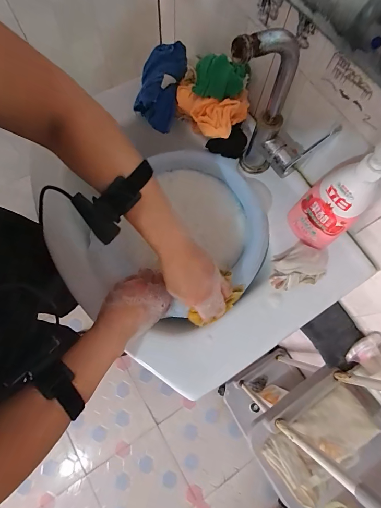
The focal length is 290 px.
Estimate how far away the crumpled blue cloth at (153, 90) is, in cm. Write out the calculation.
Opposite edges: (178, 41), (155, 130)
True size ≈ 17.4 cm
Size in pixels = √((178 − 155)² + (130 − 41)²) = 92 px
Depth = focal length × true size ÷ size in pixels = 290 × 17.4 ÷ 92 = 54.8 cm
